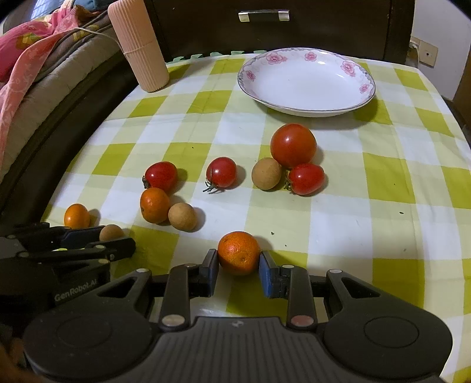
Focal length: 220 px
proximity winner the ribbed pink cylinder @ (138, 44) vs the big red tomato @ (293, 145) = big red tomato
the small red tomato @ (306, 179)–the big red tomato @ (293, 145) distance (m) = 0.03
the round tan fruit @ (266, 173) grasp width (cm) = 3
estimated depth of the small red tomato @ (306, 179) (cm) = 18
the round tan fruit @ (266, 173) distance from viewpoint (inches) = 7
